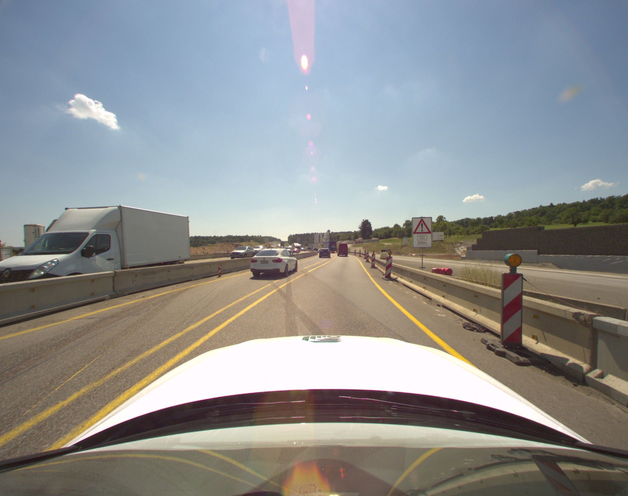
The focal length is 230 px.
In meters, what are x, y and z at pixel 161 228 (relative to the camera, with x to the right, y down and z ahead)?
(-7.26, -0.85, 10.91)

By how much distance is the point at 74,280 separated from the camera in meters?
5.96

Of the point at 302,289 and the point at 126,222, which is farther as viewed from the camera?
the point at 126,222

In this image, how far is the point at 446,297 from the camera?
20.9ft

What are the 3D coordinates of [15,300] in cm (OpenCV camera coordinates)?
(-625, 110, 485)

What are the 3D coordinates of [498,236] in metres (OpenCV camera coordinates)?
(26.65, -1.52, 34.85)

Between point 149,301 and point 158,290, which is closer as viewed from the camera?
point 149,301

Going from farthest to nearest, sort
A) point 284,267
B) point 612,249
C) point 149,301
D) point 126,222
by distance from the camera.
point 612,249, point 284,267, point 126,222, point 149,301

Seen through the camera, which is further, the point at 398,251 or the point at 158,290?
the point at 398,251

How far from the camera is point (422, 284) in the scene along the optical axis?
8.24 meters

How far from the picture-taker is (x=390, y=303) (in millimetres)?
6663

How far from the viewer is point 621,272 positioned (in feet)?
73.3

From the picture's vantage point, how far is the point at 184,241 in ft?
41.3

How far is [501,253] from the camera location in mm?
34056

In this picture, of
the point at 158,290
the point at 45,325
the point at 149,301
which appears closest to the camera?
the point at 45,325

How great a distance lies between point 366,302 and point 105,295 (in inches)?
297

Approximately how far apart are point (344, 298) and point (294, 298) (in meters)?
1.48

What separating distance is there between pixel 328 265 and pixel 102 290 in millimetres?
16398

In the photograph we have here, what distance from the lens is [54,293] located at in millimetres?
5581

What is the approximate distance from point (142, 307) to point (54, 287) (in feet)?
6.45

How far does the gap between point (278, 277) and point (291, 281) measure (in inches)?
52.1

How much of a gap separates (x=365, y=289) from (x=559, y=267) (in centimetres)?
3031

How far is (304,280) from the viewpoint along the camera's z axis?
430 inches
